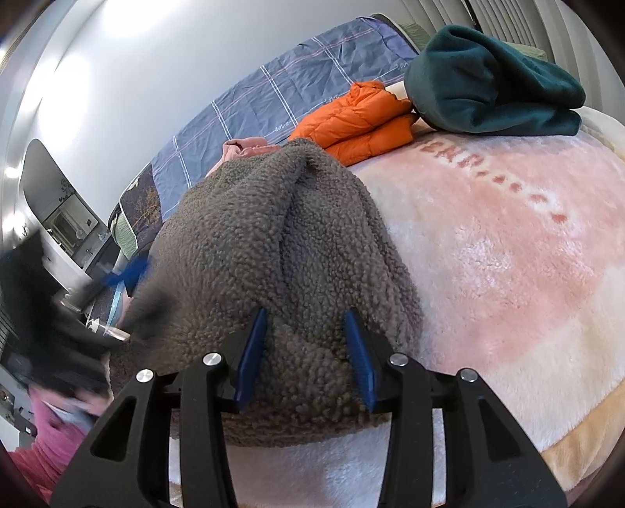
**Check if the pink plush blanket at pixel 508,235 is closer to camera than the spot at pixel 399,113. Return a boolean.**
true

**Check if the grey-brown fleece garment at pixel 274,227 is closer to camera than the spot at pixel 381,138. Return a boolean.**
true

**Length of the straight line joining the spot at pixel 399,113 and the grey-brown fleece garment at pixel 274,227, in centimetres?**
27.1 centimetres

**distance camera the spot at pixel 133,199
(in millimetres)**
1225 millimetres

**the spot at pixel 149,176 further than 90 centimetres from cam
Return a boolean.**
true

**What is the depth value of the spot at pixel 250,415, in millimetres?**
89 millimetres

